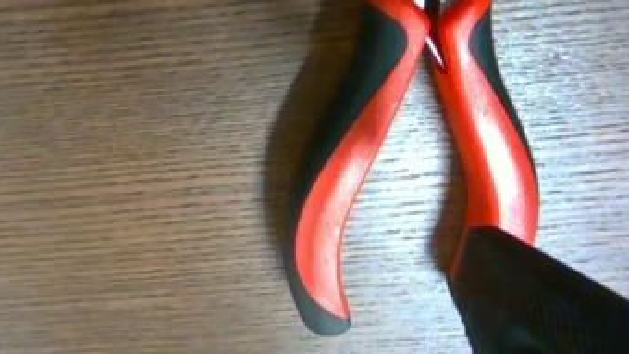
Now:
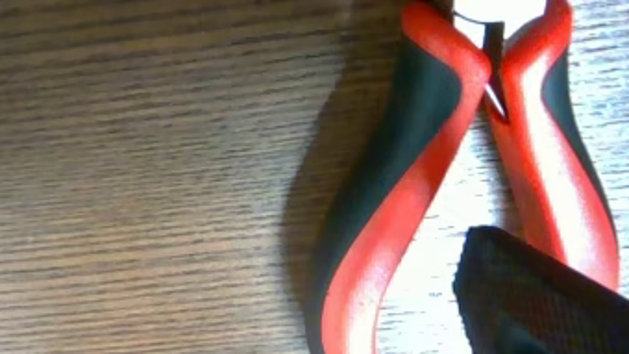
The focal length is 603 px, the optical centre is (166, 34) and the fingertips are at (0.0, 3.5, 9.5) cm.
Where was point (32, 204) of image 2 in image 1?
[56, 139]
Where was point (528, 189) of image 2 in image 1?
[463, 132]
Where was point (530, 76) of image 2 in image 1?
[460, 31]
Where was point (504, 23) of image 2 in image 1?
out of view
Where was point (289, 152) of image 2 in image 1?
[271, 99]
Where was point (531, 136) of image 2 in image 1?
[464, 84]
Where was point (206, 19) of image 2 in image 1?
out of view
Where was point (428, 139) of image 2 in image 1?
[381, 83]
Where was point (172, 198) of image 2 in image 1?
[174, 137]
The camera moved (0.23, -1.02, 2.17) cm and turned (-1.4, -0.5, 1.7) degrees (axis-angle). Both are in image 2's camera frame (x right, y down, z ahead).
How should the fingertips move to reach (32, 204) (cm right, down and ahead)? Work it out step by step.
Same point in image 1: (56, 139)
Lens distortion: small
With the camera's turn undone = (56, 139) rotated by (1.4, 0.5, -1.7) degrees = (65, 127)
Shift in y = 127 - 204 = -77 px
Pixels from centre = 127 - 34 = 93 px
Depth = (focal length · move down - pixels from centre · move ahead) / shift = (603 · (-1.02) - 93 · 2.17) / (-77) = (-615.06 - 201.81) / (-77) = -816.87 / (-77) = 10.6 cm
Right of the camera = (x - centre x) · depth / focal length = (32 - 166) · 10.6 / 603 = -2.4 cm
Down from the camera = (y - centre y) · depth / focal length = (204 - 34) · 10.6 / 603 = 3.0 cm
From the fingertips = (right, down, depth) - fingertips = (-2.4, 3.0, 10.6) - (0.0, 3.5, 9.5) = (-2.4, -0.5, 1.1) cm
Is that point where the fingertips would close? maybe
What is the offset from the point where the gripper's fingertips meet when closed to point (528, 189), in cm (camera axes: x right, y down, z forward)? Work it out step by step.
Same point in image 1: (463, 132)
Lens distortion: small
With the camera's turn undone = (463, 132) rotated by (1.4, 0.5, -1.7) degrees = (471, 108)
Shift in y = 108 - 189 = -81 px
Pixels from centre = 108 - 34 = 74 px
Depth = (focal length · move down - pixels from centre · move ahead) / shift = (603 · (-1.02) - 74 · 2.17) / (-81) = (-615.06 - 160.58) / (-81) = -775.64 / (-81) = 9.6 cm
Right of the camera = (x - centre x) · depth / focal length = (528 - 166) · 9.6 / 603 = 5.8 cm
Down from the camera = (y - centre y) · depth / focal length = (189 - 34) · 9.6 / 603 = 2.5 cm
From the fingertips = (right, down, depth) - fingertips = (5.8, 2.5, 9.6) - (0.0, 3.5, 9.5) = (5.8, -1.0, 0.1) cm
Is that point where the fingertips would close? no
